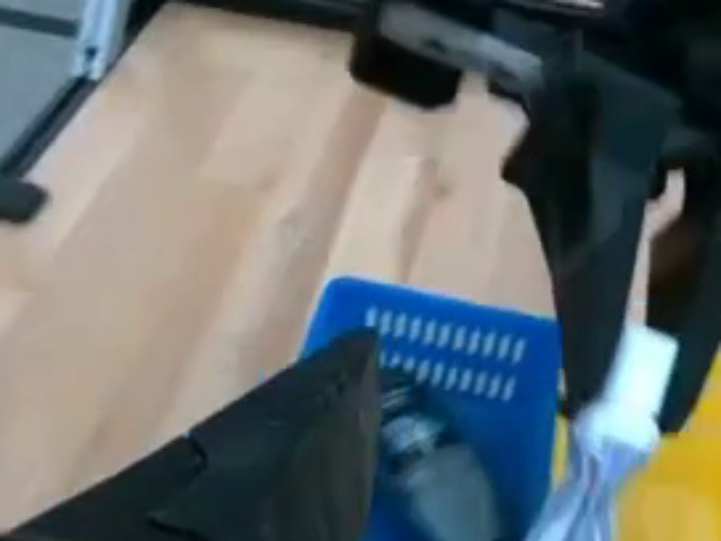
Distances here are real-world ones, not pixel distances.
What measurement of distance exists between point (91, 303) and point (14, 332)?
0.04 metres

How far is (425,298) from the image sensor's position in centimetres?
39.0

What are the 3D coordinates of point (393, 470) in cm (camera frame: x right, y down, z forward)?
(1.5, 8.3, 36.4)

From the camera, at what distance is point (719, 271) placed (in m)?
0.20

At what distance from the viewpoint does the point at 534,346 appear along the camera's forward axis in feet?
1.27

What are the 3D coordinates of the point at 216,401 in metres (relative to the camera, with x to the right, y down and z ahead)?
(-0.066, 0.061, 0.422)

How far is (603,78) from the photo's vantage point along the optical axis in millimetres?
195

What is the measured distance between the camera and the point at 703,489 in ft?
1.28

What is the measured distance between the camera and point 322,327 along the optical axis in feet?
1.27

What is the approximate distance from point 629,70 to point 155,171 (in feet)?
1.22

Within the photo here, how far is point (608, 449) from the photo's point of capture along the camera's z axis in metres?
0.18

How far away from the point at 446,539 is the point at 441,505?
0.01 m

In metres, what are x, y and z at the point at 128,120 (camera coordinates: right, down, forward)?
(-0.143, -0.095, 0.559)

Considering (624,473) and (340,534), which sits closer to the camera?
(340,534)

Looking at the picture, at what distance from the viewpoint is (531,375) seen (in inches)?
15.55

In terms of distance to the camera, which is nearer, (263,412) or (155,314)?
(263,412)

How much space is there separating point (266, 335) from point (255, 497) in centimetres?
38.4

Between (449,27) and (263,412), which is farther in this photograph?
(449,27)

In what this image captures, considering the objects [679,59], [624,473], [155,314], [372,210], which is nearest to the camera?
[624,473]

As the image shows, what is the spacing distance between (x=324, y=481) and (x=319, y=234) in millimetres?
417

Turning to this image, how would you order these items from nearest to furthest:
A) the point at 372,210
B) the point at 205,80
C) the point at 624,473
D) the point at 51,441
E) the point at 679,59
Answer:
the point at 624,473, the point at 679,59, the point at 51,441, the point at 372,210, the point at 205,80

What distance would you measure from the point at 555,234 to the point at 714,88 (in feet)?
0.18

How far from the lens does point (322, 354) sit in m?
0.10
